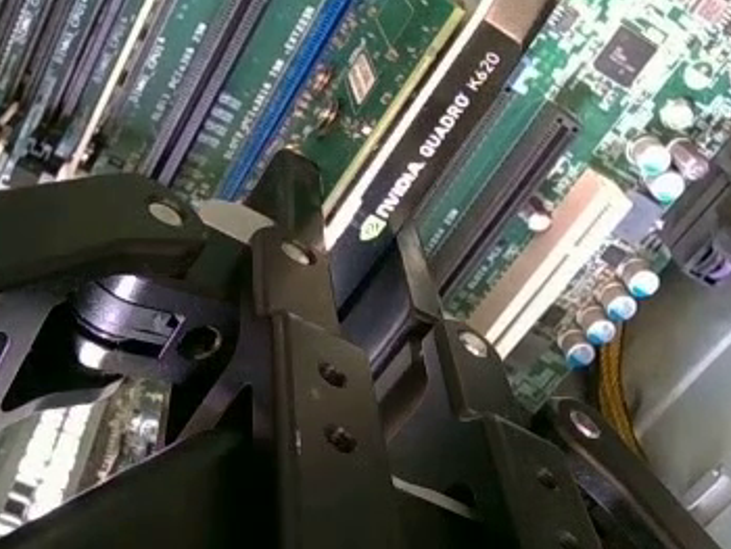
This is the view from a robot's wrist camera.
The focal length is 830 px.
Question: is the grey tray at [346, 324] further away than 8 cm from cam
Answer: Not in this picture.

Question: Locate the gpu with one point.
Answer: [439, 99]

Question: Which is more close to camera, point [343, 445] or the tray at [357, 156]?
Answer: No tray visible.

